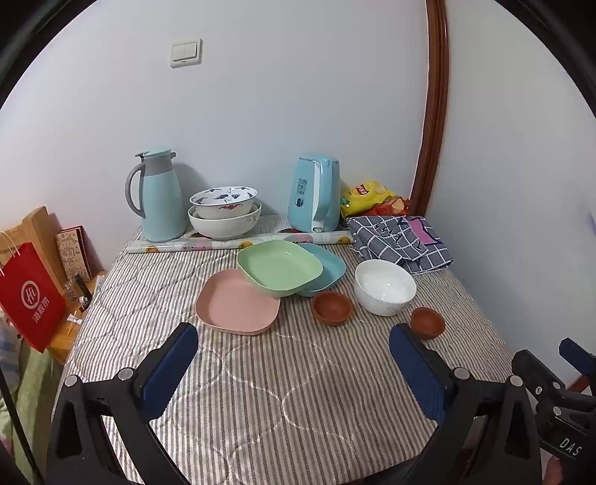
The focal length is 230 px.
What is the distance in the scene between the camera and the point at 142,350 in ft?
0.96

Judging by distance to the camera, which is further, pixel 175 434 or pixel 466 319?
pixel 466 319

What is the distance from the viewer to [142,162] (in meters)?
0.44

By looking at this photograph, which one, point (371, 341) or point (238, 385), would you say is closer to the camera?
point (238, 385)

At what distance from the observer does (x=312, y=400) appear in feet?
0.88

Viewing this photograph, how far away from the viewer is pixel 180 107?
0.48m

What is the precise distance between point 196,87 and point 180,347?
2.187 feet

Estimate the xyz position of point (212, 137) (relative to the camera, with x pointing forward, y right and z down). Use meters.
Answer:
(0.550, -0.231, -0.343)

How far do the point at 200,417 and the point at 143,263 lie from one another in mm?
392

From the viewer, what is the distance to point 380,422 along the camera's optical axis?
0.24m

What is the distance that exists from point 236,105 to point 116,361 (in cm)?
65.4

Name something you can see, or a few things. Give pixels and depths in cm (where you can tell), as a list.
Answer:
- red paper bag (29, 295)
- green plate (279, 267): 44.6 cm
- folded checked cloth (398, 239): 55.1 cm
- pink plate (238, 303): 39.5 cm
- blue kettle (316, 194): 54.4 cm
- striped tablecloth (260, 392): 27.1 cm

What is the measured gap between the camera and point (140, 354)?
285 mm

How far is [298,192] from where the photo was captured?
1.879ft

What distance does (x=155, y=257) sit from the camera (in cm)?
49.0

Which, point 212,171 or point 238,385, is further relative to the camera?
point 212,171

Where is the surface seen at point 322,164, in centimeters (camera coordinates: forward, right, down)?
(48.4, 6.4, -21.4)
